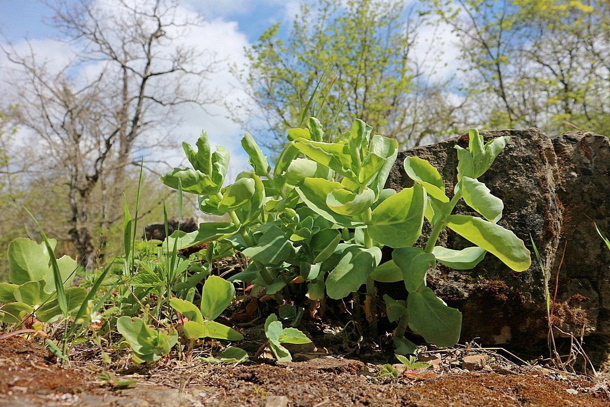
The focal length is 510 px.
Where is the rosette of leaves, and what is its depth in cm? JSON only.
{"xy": [353, 221], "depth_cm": 36.8}
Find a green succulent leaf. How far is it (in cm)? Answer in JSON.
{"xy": [492, 239], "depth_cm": 34.0}
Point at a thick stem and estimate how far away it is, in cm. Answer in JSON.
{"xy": [439, 226], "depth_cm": 37.0}
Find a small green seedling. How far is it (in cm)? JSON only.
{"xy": [207, 313], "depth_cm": 35.3}
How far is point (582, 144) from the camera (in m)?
0.499
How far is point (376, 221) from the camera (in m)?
0.364
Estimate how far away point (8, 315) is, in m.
0.370
